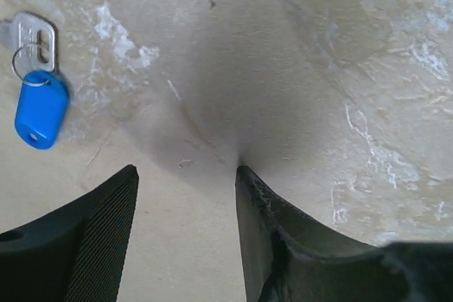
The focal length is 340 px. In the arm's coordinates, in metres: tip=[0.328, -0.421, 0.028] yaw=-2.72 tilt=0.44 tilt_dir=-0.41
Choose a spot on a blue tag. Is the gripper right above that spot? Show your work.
Blue tag: pixel (42, 104)
Spot straight below the gripper: (193, 162)
Offset right in the image ≈ -0.070 m
Offset up in the image ≈ 0.024 m
Image right, in the arm's axes = (cos(yaw), sin(yaw)) = (cos(-2.72), sin(-2.72)) = (-0.912, -0.409)
Image up, in the arm's axes = (-sin(yaw), cos(yaw)) = (0.409, -0.912)
Move = offset right · image right + offset up · image up = -0.070 · (-0.912, -0.409) + 0.024 · (0.409, -0.912) = (0.074, 0.007) m
Target = tip + move = (0.328, -0.421) + (0.074, 0.007) = (0.402, -0.414) m
Distance to move = √(0.074² + 0.007²) = 0.074 m
Lined up (within 0.02 m)? 0.074 ≥ 0.02, so no
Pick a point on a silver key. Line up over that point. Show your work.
Silver key: pixel (27, 28)
Spot straight below the gripper: (193, 162)
Offset right in the image ≈ -0.073 m
Offset up in the image ≈ 0.057 m
Image right, in the arm's axes = (cos(yaw), sin(yaw)) = (cos(-2.72), sin(-2.72)) = (-0.912, -0.409)
Image up, in the arm's axes = (-sin(yaw), cos(yaw)) = (0.409, -0.912)
Move = offset right · image right + offset up · image up = -0.073 · (-0.912, -0.409) + 0.057 · (0.409, -0.912) = (0.090, -0.022) m
Target = tip + move = (0.328, -0.421) + (0.090, -0.022) = (0.418, -0.443) m
Distance to move = √(0.090² + (-0.022)²) = 0.093 m
Lined up before the move (within 0.02 m)? 0.093 ≥ 0.02, so no
